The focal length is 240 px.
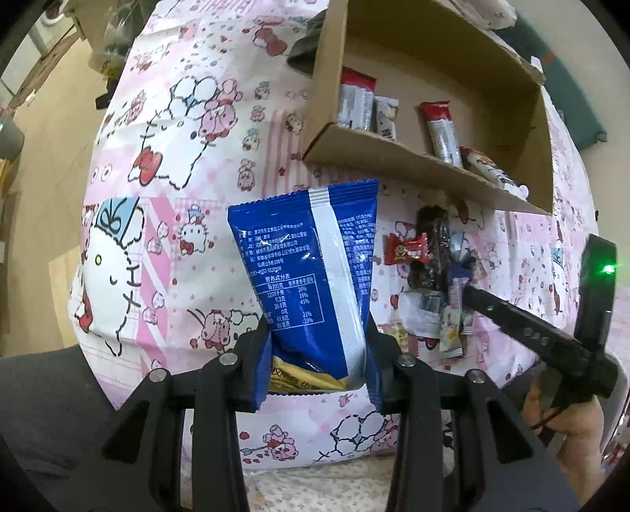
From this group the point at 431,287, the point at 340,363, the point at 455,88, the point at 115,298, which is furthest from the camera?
the point at 455,88

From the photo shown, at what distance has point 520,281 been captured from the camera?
0.850 ft

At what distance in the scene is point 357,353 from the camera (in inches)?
3.55

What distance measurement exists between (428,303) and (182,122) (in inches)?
11.38

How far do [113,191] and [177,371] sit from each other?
0.543ft

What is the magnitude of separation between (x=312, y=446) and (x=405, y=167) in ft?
0.824

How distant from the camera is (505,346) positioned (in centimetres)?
23.2

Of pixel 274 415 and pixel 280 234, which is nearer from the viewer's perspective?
pixel 280 234

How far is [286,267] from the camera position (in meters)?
0.097

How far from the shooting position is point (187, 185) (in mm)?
172

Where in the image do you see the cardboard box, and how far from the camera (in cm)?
(413,165), 15.9 cm

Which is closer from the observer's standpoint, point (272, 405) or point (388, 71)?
point (272, 405)

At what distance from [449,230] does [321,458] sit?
0.872 ft

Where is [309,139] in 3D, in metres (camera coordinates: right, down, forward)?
(-0.006, -0.084, 0.168)

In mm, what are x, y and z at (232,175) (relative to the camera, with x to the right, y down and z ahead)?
(-69, -63, 184)

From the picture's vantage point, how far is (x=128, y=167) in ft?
0.536

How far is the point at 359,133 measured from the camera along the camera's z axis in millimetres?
120

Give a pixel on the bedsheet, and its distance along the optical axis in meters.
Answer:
[177, 177], 0.170 meters

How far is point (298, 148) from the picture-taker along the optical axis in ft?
0.678
